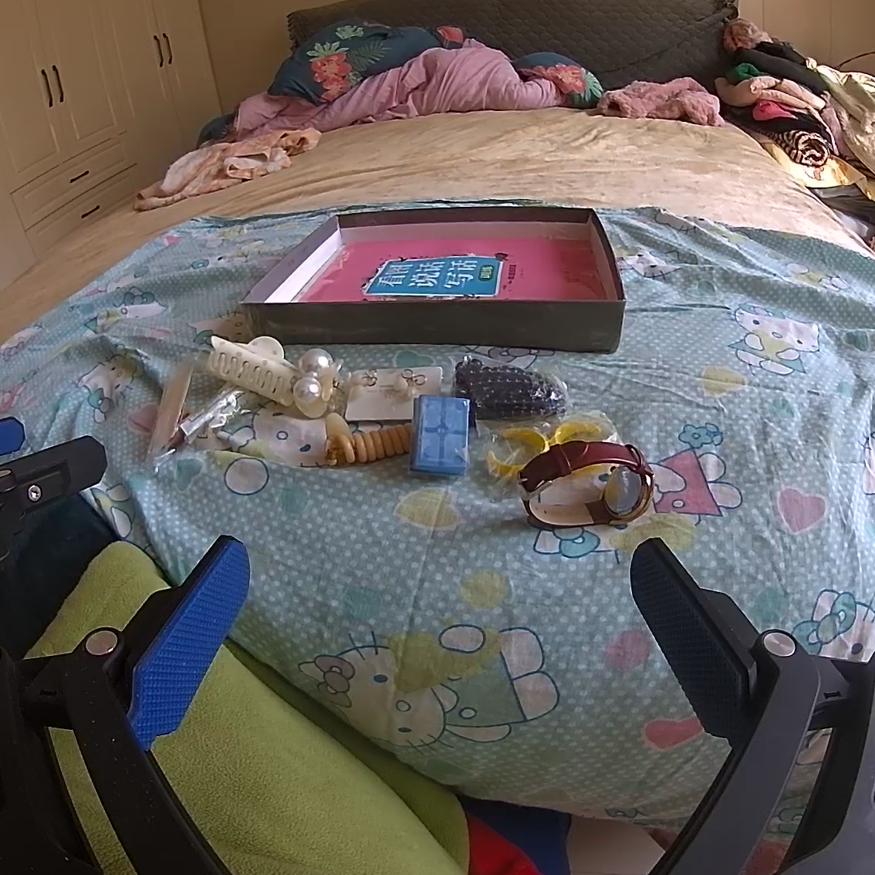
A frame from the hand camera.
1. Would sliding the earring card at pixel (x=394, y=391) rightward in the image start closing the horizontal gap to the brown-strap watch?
Yes.
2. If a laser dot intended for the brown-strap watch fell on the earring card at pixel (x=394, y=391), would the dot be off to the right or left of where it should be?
Left.
